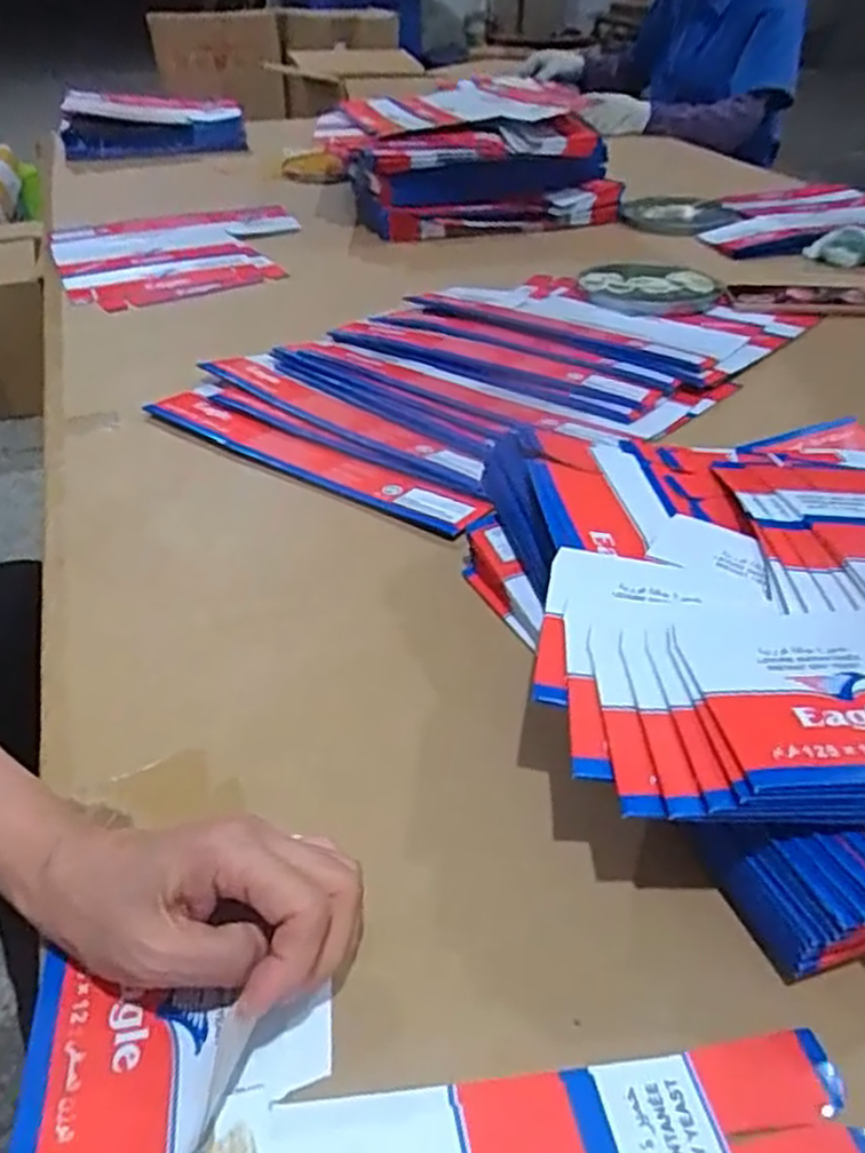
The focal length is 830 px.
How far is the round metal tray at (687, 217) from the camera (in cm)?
123.9
